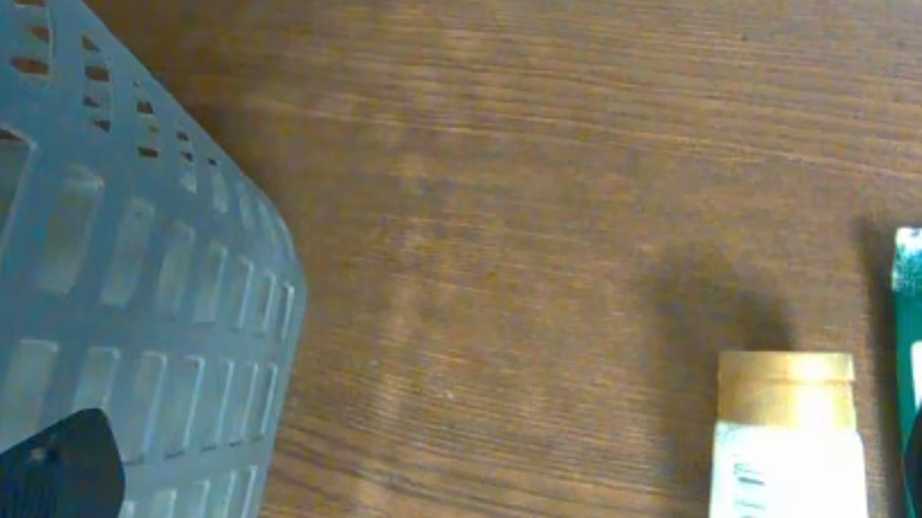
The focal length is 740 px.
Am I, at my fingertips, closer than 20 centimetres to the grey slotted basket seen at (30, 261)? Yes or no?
Yes.
